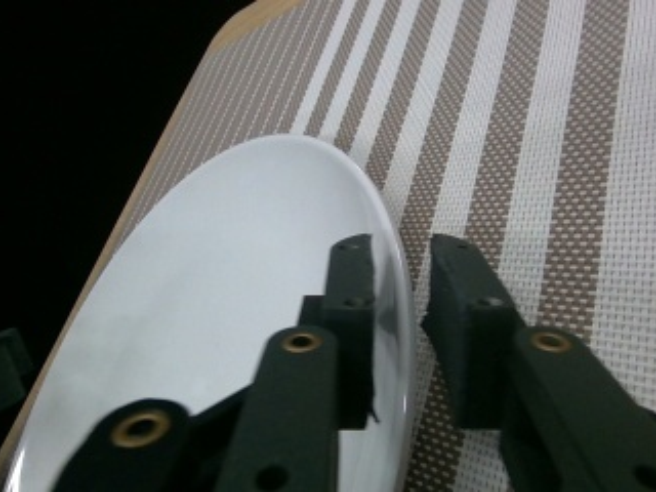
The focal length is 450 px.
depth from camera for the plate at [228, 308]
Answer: 172 mm.
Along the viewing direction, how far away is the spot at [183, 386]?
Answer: 171 mm.
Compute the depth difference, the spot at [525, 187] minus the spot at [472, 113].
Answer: -24 mm.
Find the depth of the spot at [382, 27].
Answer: 196 mm.
